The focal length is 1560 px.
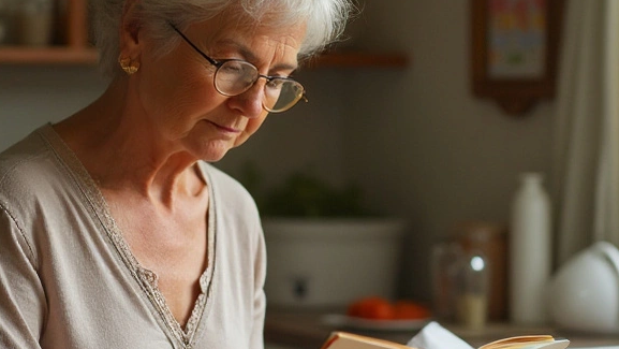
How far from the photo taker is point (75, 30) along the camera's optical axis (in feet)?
14.0

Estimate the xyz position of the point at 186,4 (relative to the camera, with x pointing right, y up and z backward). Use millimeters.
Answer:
(-163, 225, -2109)

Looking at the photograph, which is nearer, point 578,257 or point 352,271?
point 578,257

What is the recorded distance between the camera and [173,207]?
228cm

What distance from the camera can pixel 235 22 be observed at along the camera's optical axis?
6.94 feet

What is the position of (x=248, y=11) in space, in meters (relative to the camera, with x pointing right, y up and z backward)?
(-0.08, 0.22, -2.12)

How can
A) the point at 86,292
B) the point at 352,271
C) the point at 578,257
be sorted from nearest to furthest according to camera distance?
1. the point at 86,292
2. the point at 578,257
3. the point at 352,271

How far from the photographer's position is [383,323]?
3922 millimetres

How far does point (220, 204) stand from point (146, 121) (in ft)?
0.77

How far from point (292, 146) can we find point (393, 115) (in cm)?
37

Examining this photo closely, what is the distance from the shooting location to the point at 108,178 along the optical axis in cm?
220

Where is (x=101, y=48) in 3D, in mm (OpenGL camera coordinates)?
(-295, 178, -2267)

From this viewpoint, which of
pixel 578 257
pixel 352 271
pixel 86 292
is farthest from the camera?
pixel 352 271

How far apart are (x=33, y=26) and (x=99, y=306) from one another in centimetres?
230

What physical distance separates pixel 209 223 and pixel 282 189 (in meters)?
2.29

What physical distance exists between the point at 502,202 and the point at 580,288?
660 mm

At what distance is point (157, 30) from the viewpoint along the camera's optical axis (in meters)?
2.15

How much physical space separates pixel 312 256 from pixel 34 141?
228 centimetres

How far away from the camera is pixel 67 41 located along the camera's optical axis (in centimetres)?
434

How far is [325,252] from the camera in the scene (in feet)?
14.5

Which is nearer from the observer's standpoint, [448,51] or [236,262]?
[236,262]

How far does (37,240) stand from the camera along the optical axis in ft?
6.80
